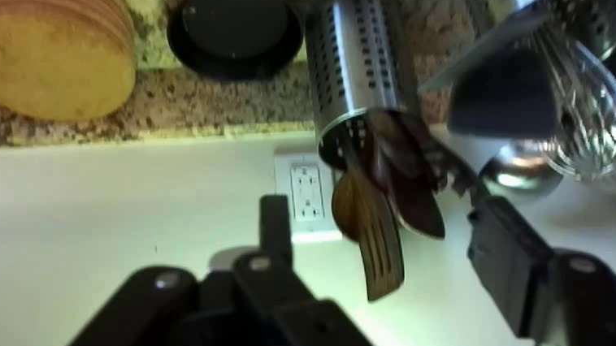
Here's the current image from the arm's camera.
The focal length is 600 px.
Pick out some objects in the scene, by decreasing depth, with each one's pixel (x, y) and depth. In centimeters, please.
1. white electrical outlet: [308, 183], 69.8 cm
2. wooden slotted spatula: [379, 240], 59.4 cm
3. metal ladle: [521, 170], 55.8 cm
4. black plastic object: [509, 95], 45.6 cm

